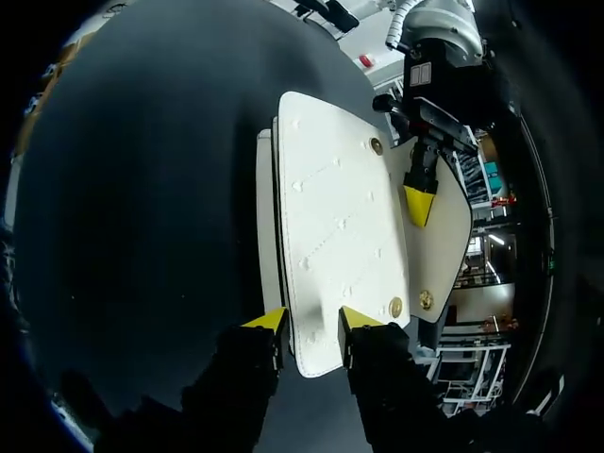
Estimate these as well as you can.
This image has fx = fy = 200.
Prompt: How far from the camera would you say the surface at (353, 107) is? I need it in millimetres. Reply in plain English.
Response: It's 349 mm away.

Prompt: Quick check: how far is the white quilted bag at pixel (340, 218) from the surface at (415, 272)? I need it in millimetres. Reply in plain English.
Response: It's about 106 mm.

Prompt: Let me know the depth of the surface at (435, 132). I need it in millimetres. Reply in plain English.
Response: Around 134 mm.

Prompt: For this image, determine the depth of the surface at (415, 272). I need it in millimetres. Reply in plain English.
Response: 179 mm.

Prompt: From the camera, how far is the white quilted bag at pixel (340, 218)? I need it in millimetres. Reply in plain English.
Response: 135 mm.

